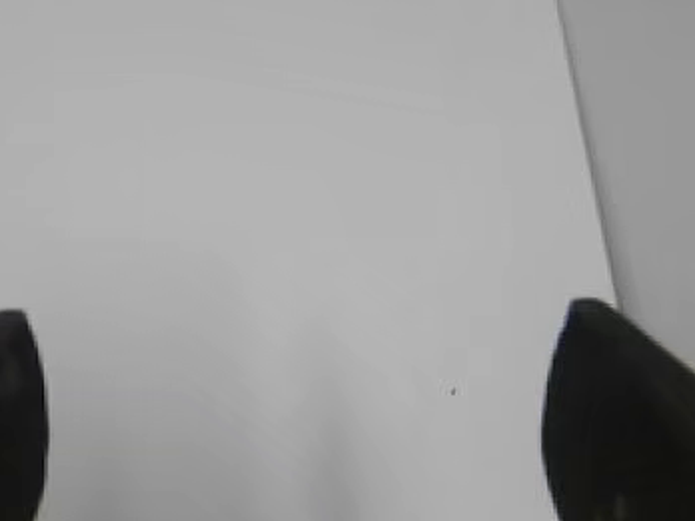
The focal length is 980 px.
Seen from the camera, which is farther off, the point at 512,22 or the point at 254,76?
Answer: the point at 512,22
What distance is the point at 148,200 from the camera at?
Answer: 32 cm
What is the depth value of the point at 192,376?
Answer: 32 cm
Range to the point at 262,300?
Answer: 34 cm
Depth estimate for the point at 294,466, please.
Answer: 33 cm
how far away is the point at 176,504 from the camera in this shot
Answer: 31 cm
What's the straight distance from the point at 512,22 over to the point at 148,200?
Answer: 18 cm
